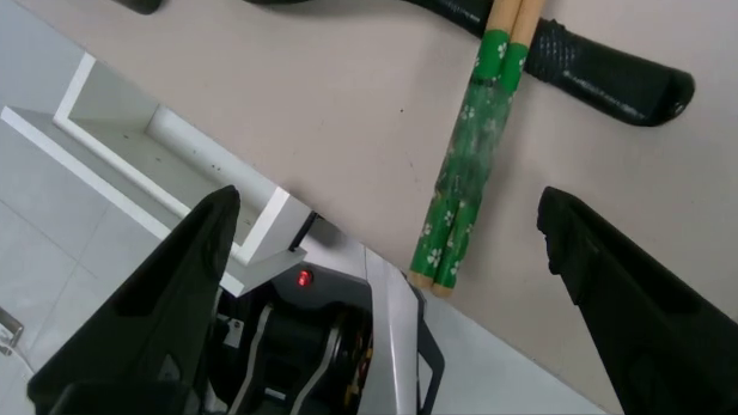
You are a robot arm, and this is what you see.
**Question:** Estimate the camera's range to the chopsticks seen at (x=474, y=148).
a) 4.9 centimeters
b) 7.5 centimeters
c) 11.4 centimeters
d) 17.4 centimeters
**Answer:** c) 11.4 centimeters

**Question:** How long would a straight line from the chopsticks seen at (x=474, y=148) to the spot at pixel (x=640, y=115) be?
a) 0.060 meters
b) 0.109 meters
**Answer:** a) 0.060 meters

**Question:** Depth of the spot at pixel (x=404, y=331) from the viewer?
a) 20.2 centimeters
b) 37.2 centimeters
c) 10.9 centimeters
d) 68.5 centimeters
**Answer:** d) 68.5 centimeters

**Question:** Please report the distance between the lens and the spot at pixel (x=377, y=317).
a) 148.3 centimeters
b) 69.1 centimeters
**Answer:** b) 69.1 centimeters

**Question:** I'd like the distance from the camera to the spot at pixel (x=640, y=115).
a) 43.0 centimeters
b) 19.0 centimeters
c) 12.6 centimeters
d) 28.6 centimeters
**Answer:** c) 12.6 centimeters

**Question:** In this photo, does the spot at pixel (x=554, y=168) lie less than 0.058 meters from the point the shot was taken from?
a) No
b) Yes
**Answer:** a) No

